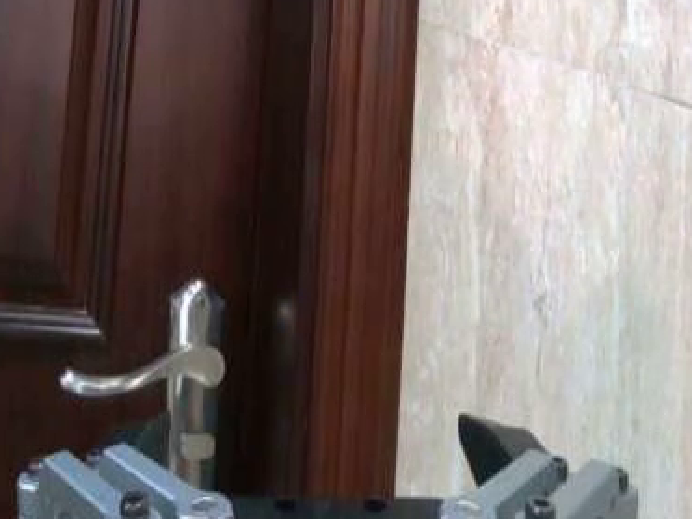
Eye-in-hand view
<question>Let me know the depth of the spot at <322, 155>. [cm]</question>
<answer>~42.4 centimetres.</answer>
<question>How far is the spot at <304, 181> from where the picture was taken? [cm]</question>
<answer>~43.5 centimetres.</answer>
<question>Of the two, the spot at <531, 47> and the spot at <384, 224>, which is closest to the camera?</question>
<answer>The spot at <384, 224>.</answer>
